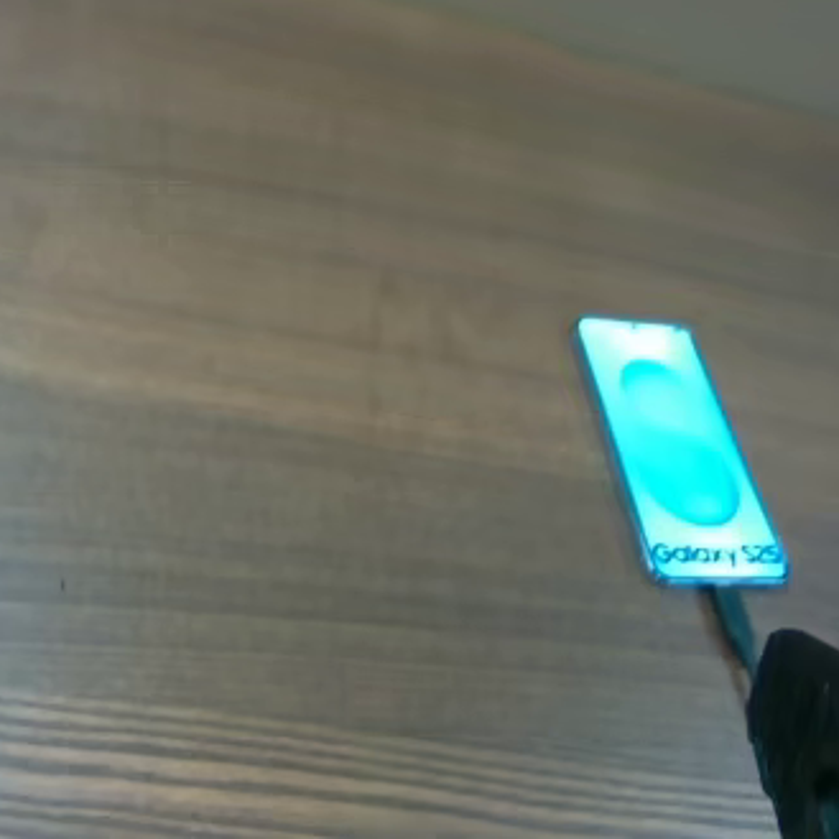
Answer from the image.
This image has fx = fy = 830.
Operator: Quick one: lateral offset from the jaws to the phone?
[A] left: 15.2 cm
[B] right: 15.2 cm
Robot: B
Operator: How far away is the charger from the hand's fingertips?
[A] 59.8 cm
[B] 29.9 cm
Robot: B
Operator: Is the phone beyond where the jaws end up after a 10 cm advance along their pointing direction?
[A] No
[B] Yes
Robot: B
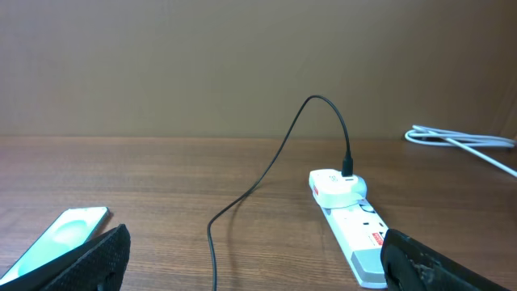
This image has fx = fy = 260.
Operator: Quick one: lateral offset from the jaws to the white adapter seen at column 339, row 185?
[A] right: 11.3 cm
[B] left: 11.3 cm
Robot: A
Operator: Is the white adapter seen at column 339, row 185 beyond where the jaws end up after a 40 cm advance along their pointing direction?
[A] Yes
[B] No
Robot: B
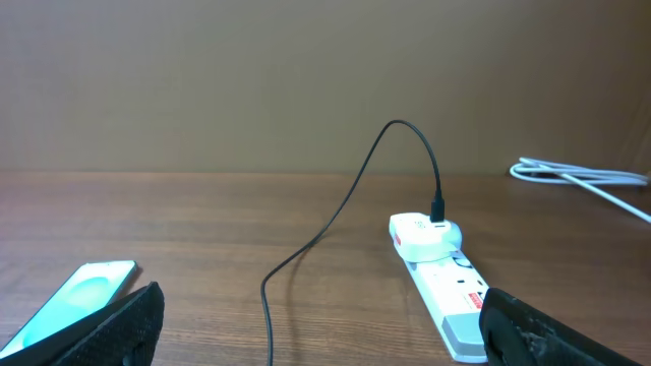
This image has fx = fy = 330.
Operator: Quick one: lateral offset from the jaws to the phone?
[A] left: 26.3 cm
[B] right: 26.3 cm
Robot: A
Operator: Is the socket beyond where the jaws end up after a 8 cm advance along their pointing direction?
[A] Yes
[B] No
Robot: A
